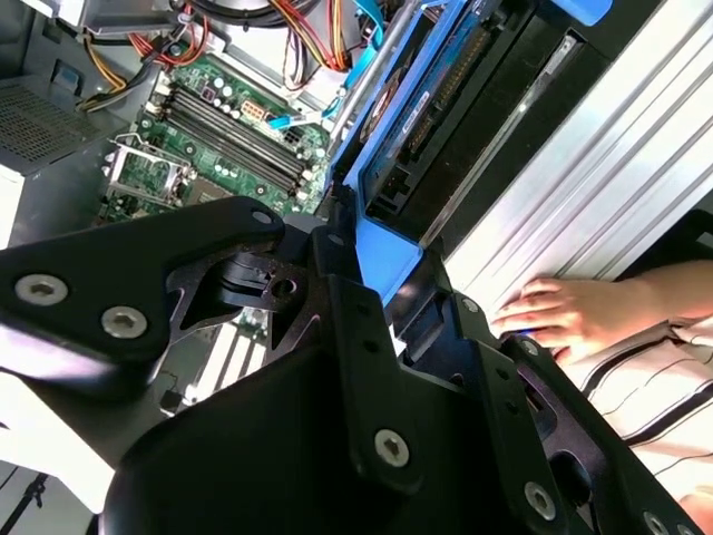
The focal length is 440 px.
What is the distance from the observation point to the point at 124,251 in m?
0.078

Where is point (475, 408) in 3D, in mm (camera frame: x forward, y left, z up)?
(86, -24, -28)

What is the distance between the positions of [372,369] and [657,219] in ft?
1.632

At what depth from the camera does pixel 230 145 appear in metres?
0.409

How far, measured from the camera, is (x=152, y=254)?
8.0cm

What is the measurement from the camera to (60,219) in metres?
0.374

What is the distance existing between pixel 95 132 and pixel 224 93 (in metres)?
0.114

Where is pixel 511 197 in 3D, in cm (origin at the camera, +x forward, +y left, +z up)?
(45.3, -16.2, 6.9)

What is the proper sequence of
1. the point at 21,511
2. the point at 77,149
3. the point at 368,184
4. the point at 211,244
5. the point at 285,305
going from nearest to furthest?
1. the point at 211,244
2. the point at 285,305
3. the point at 368,184
4. the point at 77,149
5. the point at 21,511

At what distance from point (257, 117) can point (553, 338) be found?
374 millimetres

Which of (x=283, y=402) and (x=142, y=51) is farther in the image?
(x=142, y=51)

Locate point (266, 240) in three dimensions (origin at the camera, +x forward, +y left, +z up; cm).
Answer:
(10.3, 2.0, 0.6)

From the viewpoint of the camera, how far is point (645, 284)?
49.6cm

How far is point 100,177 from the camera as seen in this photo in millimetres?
410

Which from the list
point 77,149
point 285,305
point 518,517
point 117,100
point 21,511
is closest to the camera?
point 518,517

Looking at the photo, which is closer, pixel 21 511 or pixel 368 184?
pixel 368 184

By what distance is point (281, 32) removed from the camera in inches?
14.88

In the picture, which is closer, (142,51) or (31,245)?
(31,245)

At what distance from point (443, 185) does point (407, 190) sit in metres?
0.013

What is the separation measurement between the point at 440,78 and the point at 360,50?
0.267 meters

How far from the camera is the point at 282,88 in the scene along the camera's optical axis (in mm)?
393

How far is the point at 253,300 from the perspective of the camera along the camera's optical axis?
0.107 m

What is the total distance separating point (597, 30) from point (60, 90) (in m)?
0.426
